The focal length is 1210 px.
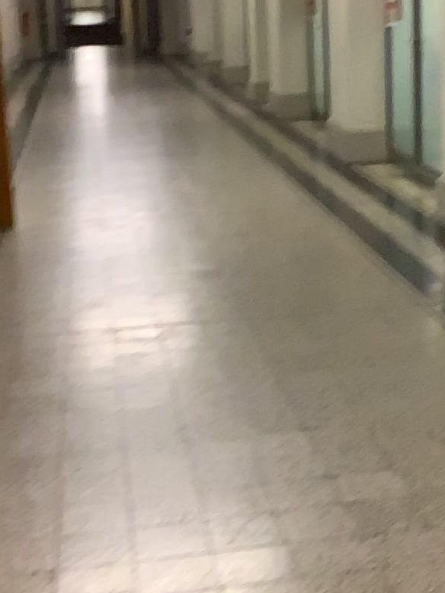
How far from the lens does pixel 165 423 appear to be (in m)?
4.15

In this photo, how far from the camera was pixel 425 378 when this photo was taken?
4.49 meters

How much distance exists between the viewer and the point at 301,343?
4883 millimetres

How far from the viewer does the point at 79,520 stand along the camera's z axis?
3474 mm

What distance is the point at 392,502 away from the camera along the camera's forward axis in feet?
11.4

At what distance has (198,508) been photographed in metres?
3.50
